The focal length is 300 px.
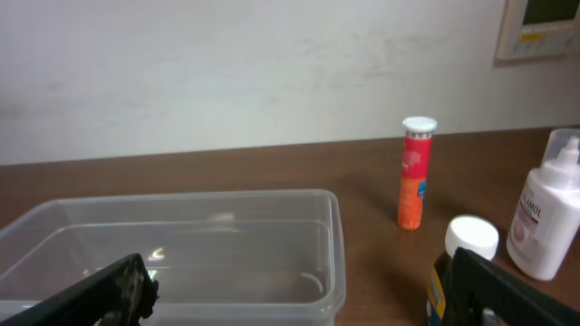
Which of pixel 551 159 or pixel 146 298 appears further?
pixel 551 159

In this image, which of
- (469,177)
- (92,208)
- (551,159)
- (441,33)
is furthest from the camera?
(441,33)

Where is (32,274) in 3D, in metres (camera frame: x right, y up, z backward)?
(-0.258, -0.114, -0.295)

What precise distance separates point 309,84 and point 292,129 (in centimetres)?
9.9

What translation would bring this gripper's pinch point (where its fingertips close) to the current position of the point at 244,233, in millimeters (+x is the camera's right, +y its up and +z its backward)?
(-45, -40, -216)

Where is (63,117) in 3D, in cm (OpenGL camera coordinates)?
(-49.0, 9.8, -63.8)

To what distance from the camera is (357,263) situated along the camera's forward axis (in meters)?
0.33

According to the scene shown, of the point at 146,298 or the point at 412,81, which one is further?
the point at 412,81

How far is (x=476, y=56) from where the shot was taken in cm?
52.9

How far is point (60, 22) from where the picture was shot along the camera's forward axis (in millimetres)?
550

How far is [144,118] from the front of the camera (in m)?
0.63

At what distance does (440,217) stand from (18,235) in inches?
18.66

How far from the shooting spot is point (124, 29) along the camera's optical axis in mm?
548

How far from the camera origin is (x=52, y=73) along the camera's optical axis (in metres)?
0.60

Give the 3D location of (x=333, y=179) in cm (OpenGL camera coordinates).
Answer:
(7.6, -2.9, -49.0)

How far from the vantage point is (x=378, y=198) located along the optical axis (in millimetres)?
430

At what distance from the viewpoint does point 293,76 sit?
56.7 centimetres

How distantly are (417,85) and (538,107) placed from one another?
0.795 ft

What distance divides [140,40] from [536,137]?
2.529 ft

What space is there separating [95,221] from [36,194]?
35.3 cm

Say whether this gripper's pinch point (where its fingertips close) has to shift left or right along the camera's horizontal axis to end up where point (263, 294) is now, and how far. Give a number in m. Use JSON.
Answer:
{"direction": "left", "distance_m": 0.025}

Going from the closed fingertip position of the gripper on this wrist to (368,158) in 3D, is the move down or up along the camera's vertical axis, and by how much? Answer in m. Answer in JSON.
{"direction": "up", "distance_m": 0.042}

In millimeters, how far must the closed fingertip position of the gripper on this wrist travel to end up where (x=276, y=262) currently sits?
242

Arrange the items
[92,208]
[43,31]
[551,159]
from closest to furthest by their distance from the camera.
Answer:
1. [551,159]
2. [92,208]
3. [43,31]

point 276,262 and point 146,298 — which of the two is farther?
point 276,262

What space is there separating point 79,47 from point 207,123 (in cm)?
28.2

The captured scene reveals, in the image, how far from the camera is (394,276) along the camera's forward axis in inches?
12.03
